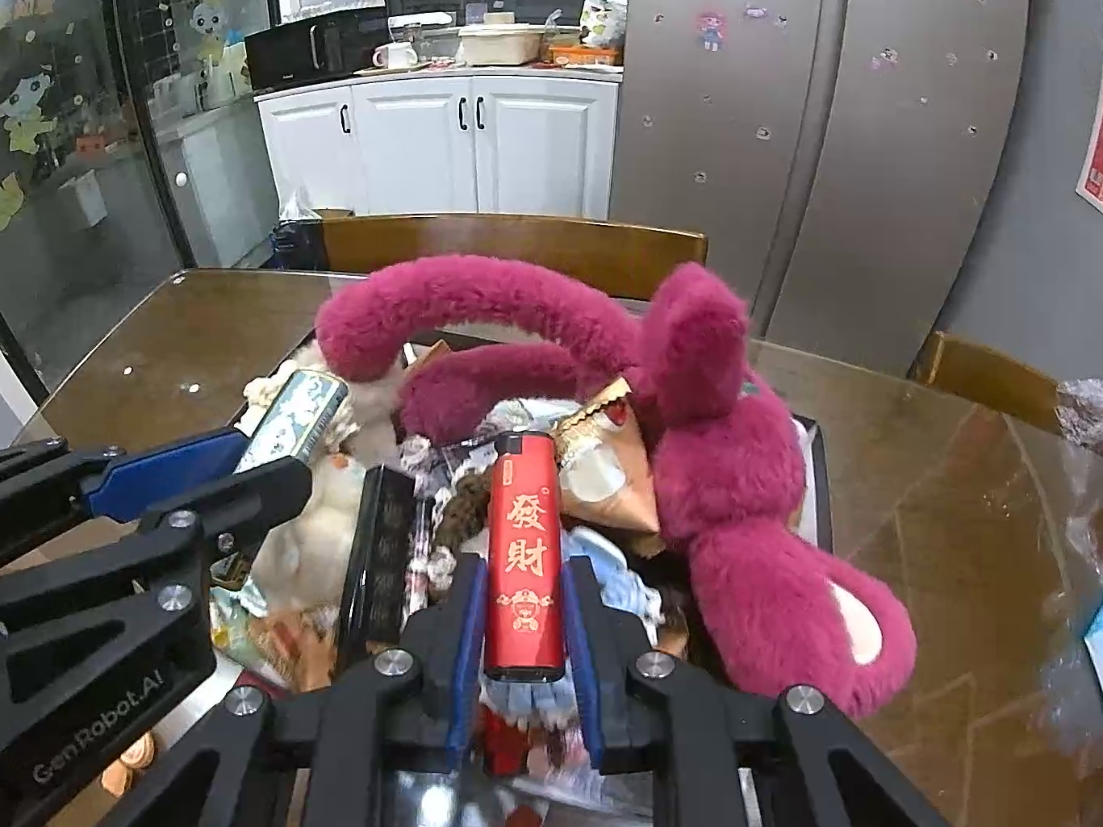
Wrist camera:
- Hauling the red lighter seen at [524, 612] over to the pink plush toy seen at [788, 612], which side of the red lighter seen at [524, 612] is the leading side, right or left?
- right
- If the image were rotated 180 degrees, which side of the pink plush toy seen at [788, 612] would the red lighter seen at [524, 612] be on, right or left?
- right
